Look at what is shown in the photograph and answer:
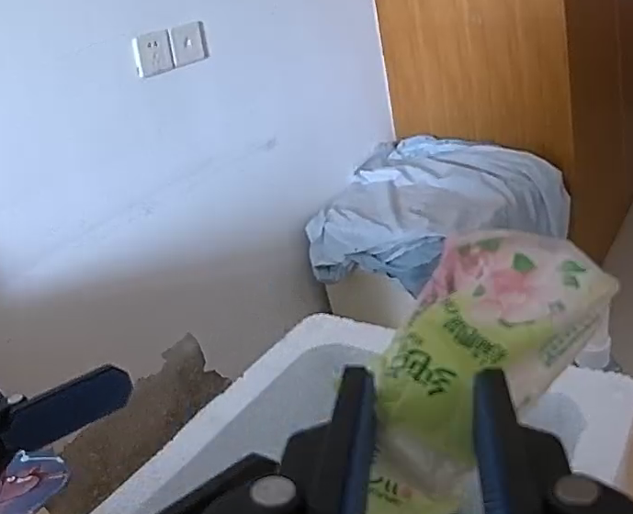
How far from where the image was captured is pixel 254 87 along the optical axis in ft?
4.32

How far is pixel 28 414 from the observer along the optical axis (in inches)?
7.42

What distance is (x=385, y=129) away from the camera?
5.693 feet

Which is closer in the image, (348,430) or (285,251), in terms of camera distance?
(348,430)

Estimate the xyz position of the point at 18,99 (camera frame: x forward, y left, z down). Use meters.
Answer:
(0.900, 0.557, -0.275)

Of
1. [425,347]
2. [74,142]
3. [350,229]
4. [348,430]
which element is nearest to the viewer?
[348,430]

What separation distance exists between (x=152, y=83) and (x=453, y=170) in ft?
2.76

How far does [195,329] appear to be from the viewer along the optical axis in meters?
1.29

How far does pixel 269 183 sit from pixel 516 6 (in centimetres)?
80.4

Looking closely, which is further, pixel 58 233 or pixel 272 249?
pixel 272 249

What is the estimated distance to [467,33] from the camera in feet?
4.79

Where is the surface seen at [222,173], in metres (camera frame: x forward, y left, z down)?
(1.292, 0.221, -0.192)

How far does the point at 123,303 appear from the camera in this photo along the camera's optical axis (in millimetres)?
1142

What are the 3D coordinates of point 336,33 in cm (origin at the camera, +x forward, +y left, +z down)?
(149.6, -4.1, -62.5)

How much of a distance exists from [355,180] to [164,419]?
2.801 feet

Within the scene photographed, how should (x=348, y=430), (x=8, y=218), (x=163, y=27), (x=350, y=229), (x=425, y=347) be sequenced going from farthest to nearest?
(x=350, y=229) > (x=163, y=27) > (x=8, y=218) > (x=425, y=347) > (x=348, y=430)

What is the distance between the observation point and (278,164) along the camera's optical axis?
142.1 centimetres

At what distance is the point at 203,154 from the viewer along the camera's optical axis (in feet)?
4.09

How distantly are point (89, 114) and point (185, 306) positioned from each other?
18.88 inches

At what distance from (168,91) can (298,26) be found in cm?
43.2

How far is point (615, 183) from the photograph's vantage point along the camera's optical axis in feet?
6.16

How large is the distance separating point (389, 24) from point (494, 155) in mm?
524
